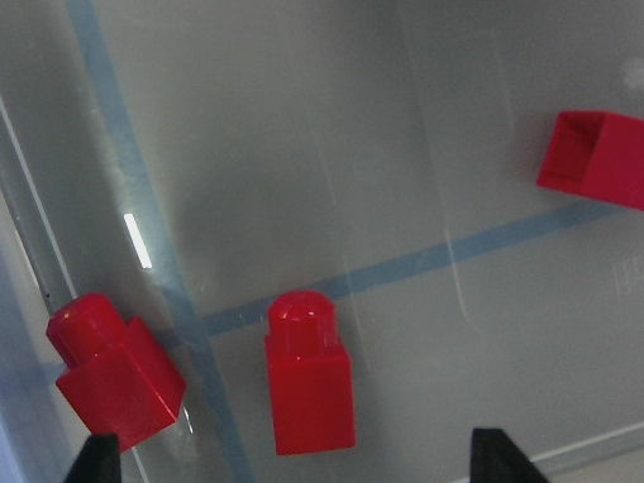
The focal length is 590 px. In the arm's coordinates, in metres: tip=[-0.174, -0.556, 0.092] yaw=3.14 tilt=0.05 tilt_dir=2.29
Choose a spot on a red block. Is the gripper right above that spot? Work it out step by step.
Red block: pixel (309, 359)
Spot straight below the gripper: (276, 368)
Error right in the picture: about 0.013 m
Error up in the picture: about 0.003 m
Picture right, in the arm's axes = (cos(yaw), sin(yaw)) = (cos(3.14), sin(3.14)) = (-1.000, 0.002)
Picture up, in the arm's axes = (-sin(yaw), cos(yaw)) = (-0.002, -1.000)
Move = error right * picture right + error up * picture up = 0.013 * (-1.000, 0.002) + 0.003 * (-0.002, -1.000) = (-0.013, -0.003) m
Goal = tip + move = (-0.174, -0.556) + (-0.013, -0.003) = (-0.187, -0.559) m
Length of the move = sqrt((-0.013)^2 + (-0.003)^2) = 0.013 m
Lined up (within 0.02 m)? 0.013 < 0.02, so yes
